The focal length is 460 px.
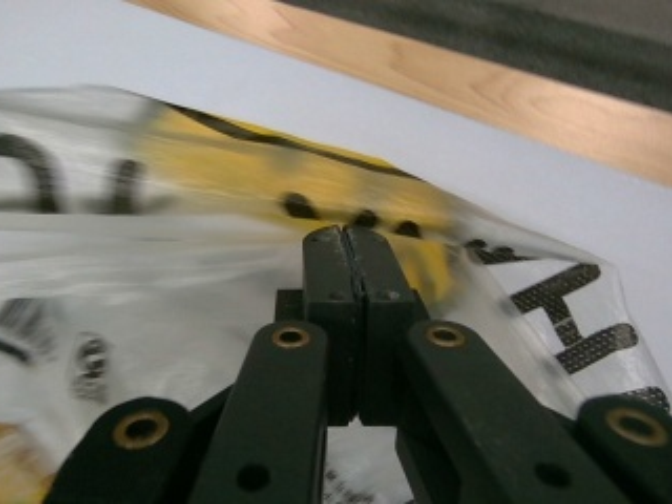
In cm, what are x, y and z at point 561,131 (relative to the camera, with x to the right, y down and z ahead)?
(10.8, -5.8, 22.3)

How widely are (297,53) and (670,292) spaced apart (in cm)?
21.0

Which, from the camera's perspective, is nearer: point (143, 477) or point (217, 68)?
point (143, 477)

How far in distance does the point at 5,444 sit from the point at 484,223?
0.600 ft

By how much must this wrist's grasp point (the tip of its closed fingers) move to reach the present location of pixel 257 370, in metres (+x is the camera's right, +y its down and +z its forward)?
(-0.015, 0.011, -0.048)

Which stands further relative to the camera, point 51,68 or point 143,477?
point 51,68

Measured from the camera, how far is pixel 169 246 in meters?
0.176

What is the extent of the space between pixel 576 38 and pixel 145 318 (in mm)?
1348

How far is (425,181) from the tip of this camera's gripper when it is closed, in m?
0.091

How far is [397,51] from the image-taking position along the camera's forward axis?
255 mm

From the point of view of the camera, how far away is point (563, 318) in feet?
0.521

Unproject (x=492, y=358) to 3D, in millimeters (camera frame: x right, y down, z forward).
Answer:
(23, 16, 69)

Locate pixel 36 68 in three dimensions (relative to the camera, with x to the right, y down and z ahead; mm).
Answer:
(-162, -100, 238)

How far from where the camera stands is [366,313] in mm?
81

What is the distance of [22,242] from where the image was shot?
18.3 centimetres

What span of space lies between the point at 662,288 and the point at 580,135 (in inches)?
3.52

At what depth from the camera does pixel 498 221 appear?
180 mm

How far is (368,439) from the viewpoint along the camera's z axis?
0.121m

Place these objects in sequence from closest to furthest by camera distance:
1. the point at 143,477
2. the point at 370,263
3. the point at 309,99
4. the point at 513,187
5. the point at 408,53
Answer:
the point at 143,477
the point at 370,263
the point at 513,187
the point at 309,99
the point at 408,53

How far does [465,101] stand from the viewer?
234 millimetres

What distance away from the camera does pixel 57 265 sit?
0.577 feet

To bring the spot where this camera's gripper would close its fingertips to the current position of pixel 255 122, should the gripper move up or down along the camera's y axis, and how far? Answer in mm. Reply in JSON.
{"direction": "up", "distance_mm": 66}

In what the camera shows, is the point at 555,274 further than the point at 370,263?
Yes

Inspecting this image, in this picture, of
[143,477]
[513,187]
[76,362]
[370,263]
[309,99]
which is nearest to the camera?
[143,477]

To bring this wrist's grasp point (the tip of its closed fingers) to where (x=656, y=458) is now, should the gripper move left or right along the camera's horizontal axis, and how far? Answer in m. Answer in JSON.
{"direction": "right", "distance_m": 0.033}

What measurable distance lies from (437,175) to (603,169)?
66 millimetres

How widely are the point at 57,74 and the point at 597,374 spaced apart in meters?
0.279
